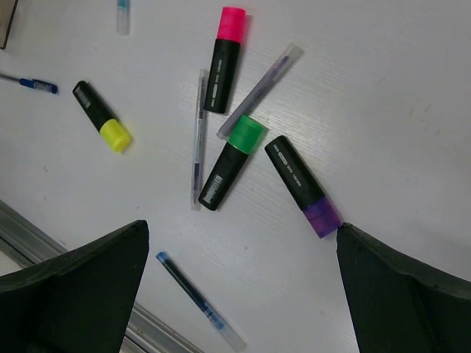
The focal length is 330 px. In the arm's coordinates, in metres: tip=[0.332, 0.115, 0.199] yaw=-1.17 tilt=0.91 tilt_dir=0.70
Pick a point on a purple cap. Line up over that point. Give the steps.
Purple cap: at (321, 214)
Where the gripper would land: (311, 205)
Offset right in the picture: about 0.009 m
Offset up in the picture: about -0.009 m
Picture right, in the arm's axes = (cos(yaw), sin(yaw)) = (cos(-1.17), sin(-1.17)) = (0.390, -0.921)
Picture up, in the arm's axes = (-sin(yaw), cos(yaw)) = (0.921, 0.390)
Move = offset right * picture right + offset up * picture up = 0.009 * (0.390, -0.921) + (-0.009) * (0.921, 0.390) = (-0.005, -0.012) m
New position = tip + move = (0.332, 0.115) + (-0.005, -0.012) = (0.327, 0.103) m
Distance to move = sqrt((-0.005)^2 + (-0.012)^2) = 0.013 m
Lined up before the move (within 0.02 m)? 0.013 < 0.02, so yes
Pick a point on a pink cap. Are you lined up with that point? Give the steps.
Pink cap: at (231, 31)
Where the gripper would land: (311, 205)
Offset right in the picture: about -0.081 m
Offset up in the picture: about 0.172 m
Picture right, in the arm's axes = (cos(yaw), sin(yaw)) = (cos(-1.17), sin(-1.17)) = (0.390, -0.921)
Picture up, in the arm's axes = (-sin(yaw), cos(yaw)) = (0.921, 0.390)
Move = offset right * picture right + offset up * picture up = -0.081 * (0.390, -0.921) + 0.172 * (0.921, 0.390) = (0.127, 0.142) m
New position = tip + move = (0.332, 0.115) + (0.127, 0.142) = (0.459, 0.257) m
Distance to move = sqrt(0.127^2 + 0.142^2) = 0.191 m
Lined up (within 0.02 m)? 0.191 >= 0.02, so no
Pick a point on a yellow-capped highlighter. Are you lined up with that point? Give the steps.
Yellow-capped highlighter: at (116, 135)
Where the gripper would land: (311, 205)
Offset right in the picture: about -0.231 m
Offset up in the picture: about 0.075 m
Picture right, in the arm's axes = (cos(yaw), sin(yaw)) = (cos(-1.17), sin(-1.17)) = (0.390, -0.921)
Picture up, in the arm's axes = (-sin(yaw), cos(yaw)) = (0.921, 0.390)
Move = offset right * picture right + offset up * picture up = -0.231 * (0.390, -0.921) + 0.075 * (0.921, 0.390) = (-0.021, 0.242) m
New position = tip + move = (0.332, 0.115) + (-0.021, 0.242) = (0.311, 0.357) m
Distance to move = sqrt((-0.021)^2 + 0.242^2) = 0.243 m
Lined up (within 0.02 m)? 0.243 >= 0.02, so no
